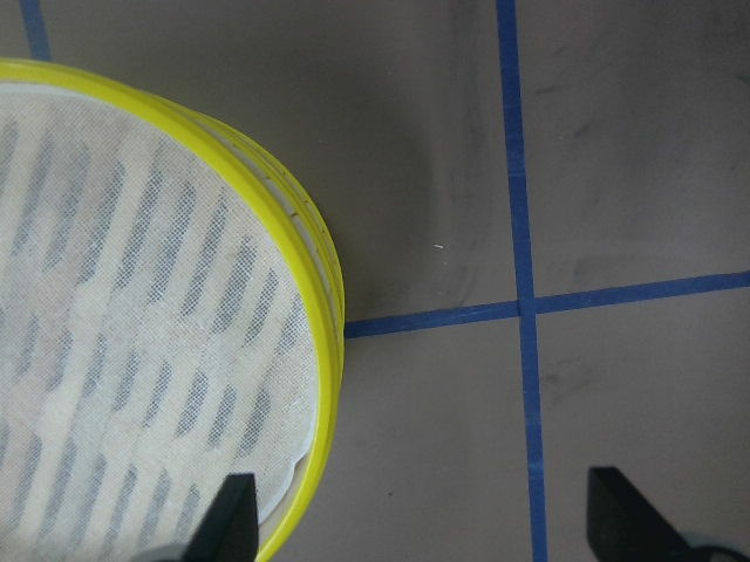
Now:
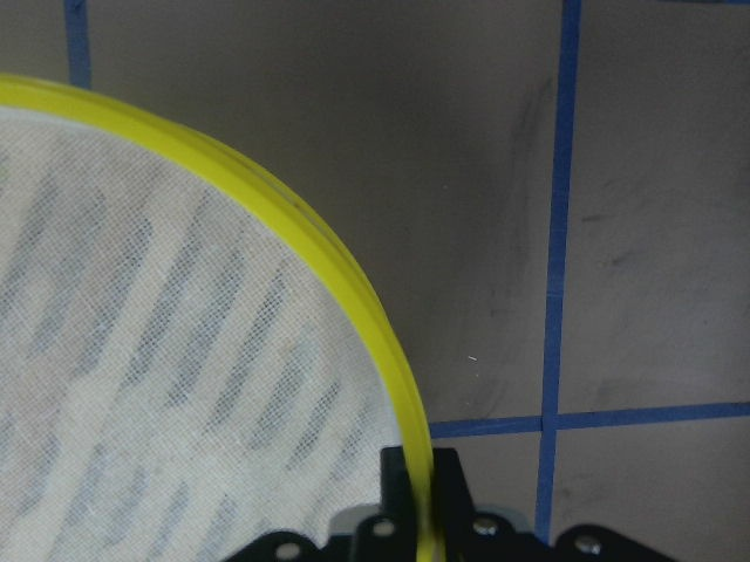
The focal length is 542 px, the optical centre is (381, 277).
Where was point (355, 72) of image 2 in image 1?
out of view
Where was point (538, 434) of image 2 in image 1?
[517, 320]
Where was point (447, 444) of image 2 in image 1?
[425, 334]
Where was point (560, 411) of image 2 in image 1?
[537, 294]
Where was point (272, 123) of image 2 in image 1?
[212, 28]
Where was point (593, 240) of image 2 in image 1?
[551, 113]
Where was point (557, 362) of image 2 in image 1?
[527, 244]
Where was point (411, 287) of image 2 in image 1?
[368, 179]
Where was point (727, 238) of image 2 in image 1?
[698, 96]
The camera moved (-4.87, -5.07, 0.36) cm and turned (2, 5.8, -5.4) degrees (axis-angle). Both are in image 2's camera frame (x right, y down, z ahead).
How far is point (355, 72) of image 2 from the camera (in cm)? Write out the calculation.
Same point in image 1: out of view, so can't triangulate
Estimated depth ≈ 26.8 cm
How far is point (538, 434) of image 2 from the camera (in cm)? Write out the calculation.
Same point in image 1: (517, 320)
Lens distortion: small
Without the rotation = (517, 320) rotated by (-2, -5.8, 5.4) degrees = (455, 348)
Shift in y = 348 − 434 = -86 px
Pixels from centre = 348 − 277 = 71 px
Depth = (focal length × move down − pixels from centre × move ahead) ÷ shift = (542 × (-5.07) − 71 × 0.36) ÷ (-86) = (-2747.94 − 25.56) ÷ (-86) = -2773.5 ÷ (-86) = 32.2 cm
